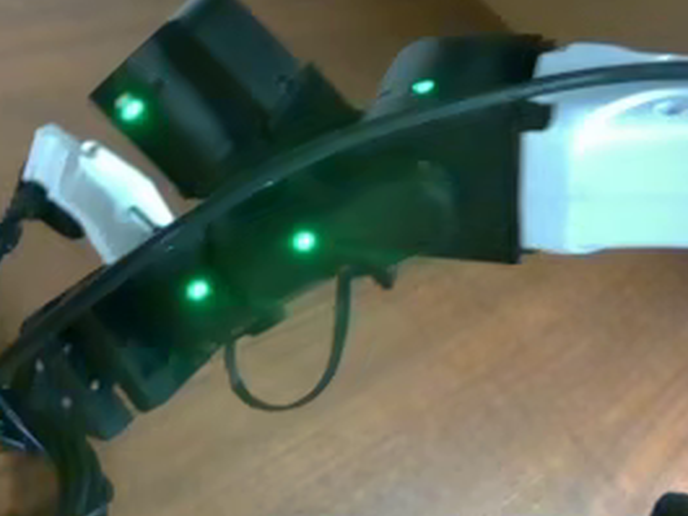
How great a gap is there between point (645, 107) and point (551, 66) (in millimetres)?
35

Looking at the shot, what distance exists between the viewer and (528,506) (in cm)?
62.0

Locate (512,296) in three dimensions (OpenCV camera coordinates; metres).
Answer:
(0.143, 0.033, 0.753)

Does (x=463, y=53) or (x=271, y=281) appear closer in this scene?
(x=463, y=53)

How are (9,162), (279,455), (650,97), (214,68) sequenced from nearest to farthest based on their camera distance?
(650,97), (214,68), (279,455), (9,162)

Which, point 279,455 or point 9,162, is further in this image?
point 9,162

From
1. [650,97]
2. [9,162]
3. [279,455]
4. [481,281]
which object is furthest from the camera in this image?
[481,281]

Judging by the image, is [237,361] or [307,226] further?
[237,361]

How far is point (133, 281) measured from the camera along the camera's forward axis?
35.9 cm

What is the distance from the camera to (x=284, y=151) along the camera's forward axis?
1.005ft

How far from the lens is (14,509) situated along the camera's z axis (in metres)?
0.445

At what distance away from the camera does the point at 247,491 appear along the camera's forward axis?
0.519 m

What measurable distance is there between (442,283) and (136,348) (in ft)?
1.281

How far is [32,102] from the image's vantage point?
62.6 centimetres

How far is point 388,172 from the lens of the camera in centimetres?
29.5

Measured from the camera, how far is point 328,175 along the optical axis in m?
0.305

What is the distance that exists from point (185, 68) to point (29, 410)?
232mm

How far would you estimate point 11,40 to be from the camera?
654 mm

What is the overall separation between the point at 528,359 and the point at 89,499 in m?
0.399

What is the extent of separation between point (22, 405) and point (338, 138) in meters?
0.256

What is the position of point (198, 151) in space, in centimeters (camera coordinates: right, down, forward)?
(-5.6, -4.1, 31.8)

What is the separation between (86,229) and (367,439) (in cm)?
27.9

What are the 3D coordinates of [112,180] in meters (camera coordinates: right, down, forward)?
(-0.107, -0.036, 0.379)
